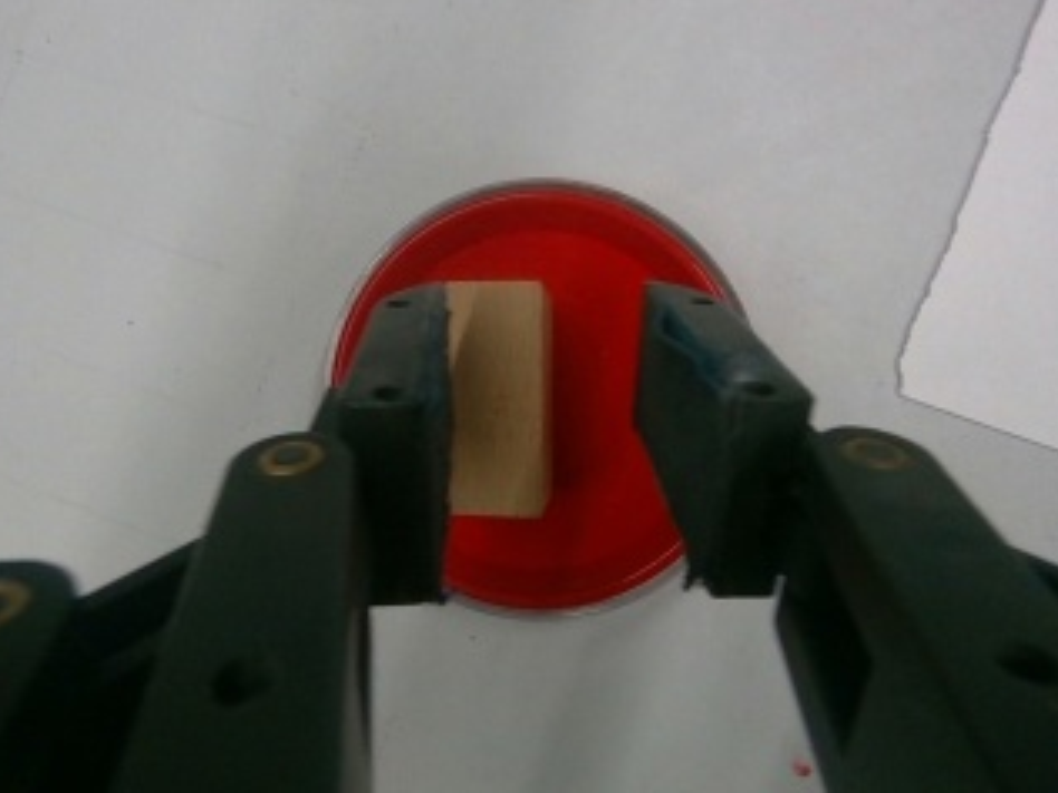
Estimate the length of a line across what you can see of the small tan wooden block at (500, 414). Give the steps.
Physical size ≈ 3.2 cm
Endpoints: (498, 282), (502, 512)
Apparent size = sqrt((502 - 498)^2 + (512 - 282)^2) = 230 px
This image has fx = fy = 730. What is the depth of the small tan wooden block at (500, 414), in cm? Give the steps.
Distance = focal length * physical size / apparent size = 730 * 3.2 / 230 = 10.2 cm
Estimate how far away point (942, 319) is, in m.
0.134
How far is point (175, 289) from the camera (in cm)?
15.4
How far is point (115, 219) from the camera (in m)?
0.155
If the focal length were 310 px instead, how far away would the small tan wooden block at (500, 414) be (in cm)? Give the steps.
Distance = focal length * physical size / apparent size = 310 * 3.2 / 230 = 4.3 cm
